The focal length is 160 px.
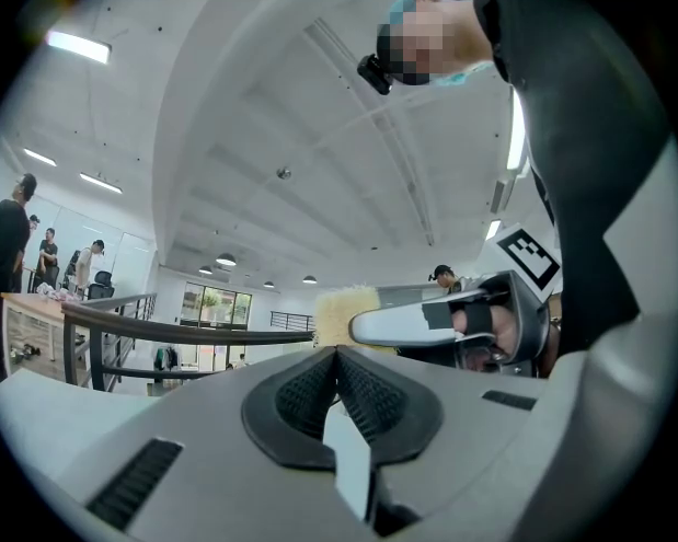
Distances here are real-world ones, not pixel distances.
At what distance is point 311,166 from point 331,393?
3.25 metres

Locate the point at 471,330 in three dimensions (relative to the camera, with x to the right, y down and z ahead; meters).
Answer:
(0.096, 0.043, 0.098)

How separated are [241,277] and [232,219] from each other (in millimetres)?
2998

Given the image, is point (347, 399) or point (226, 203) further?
point (226, 203)

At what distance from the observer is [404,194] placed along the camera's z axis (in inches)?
122.44

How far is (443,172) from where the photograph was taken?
236.9 cm

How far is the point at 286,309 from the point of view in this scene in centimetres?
647.3

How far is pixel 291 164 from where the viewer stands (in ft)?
8.45

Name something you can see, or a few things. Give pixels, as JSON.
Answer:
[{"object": "sponge", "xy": [341, 314]}]

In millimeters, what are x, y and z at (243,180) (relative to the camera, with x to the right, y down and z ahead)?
(-1934, -1855, 2809)

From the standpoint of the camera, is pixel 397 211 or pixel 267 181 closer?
pixel 267 181

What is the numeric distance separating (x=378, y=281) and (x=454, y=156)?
4.14m

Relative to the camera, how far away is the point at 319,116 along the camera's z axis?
5.728 feet

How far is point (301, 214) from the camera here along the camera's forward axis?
390.7cm

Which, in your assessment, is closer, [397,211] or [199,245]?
[397,211]

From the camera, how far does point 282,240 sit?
4.93 meters

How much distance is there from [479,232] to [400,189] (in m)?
2.90

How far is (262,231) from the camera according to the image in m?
4.47
